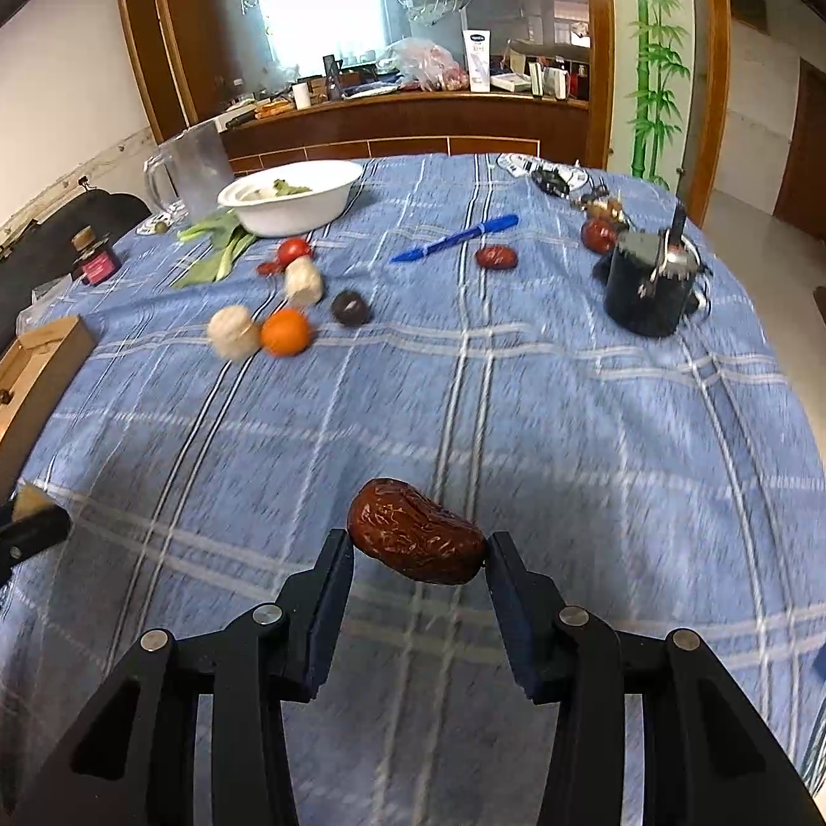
If a photographer sorted just the small orange at pixel x=286, y=333 and the wrinkled red date at pixel x=395, y=526 into near and far layers, would the small orange at pixel x=286, y=333 go in the background or the foreground? Format: JSON Answer: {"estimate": "the background"}
With two side-by-side cameras at this spot, which would have the bigger pixel offset between views: the wrinkled red date at pixel x=395, y=526 or the small orange at pixel x=286, y=333? Format: JSON Answer: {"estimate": "the wrinkled red date"}
